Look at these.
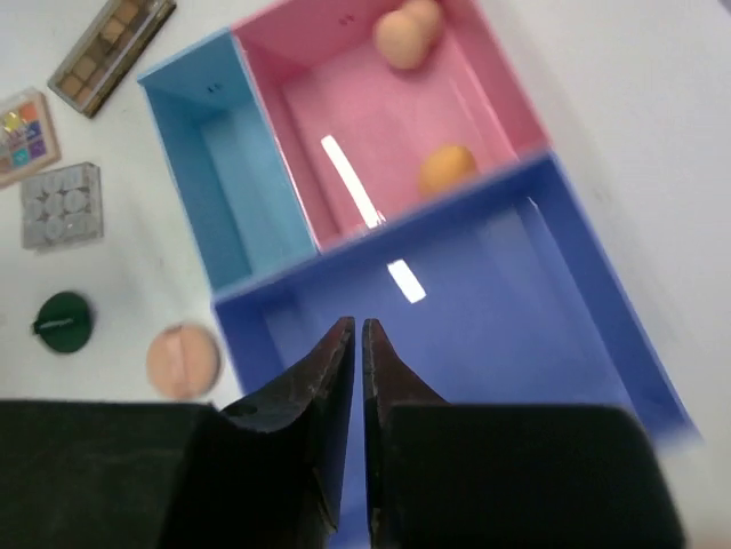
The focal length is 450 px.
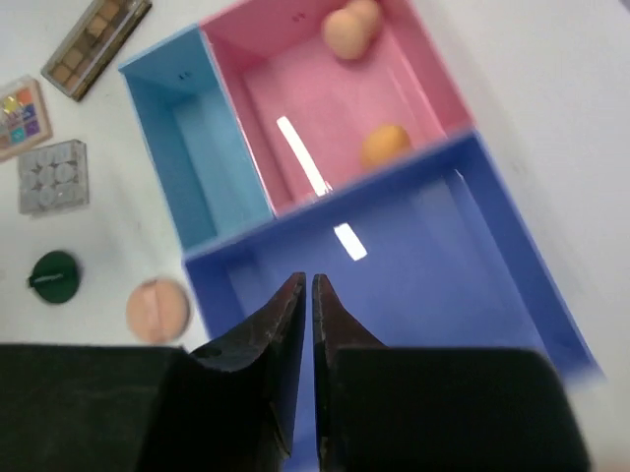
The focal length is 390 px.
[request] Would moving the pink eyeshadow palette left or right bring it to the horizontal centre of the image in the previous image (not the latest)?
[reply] right
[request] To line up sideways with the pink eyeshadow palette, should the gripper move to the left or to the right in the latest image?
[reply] left
